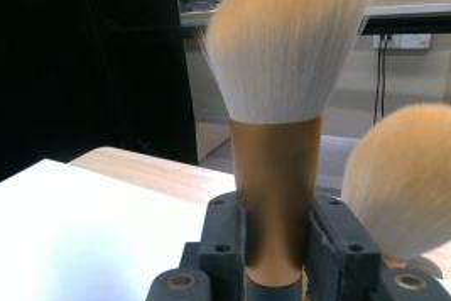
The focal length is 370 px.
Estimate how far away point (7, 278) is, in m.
0.348
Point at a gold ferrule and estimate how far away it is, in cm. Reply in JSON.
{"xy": [274, 146], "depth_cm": 7.8}
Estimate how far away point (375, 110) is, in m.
1.327
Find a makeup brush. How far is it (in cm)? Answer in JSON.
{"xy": [424, 175], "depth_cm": 11.0}
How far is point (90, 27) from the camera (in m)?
1.381
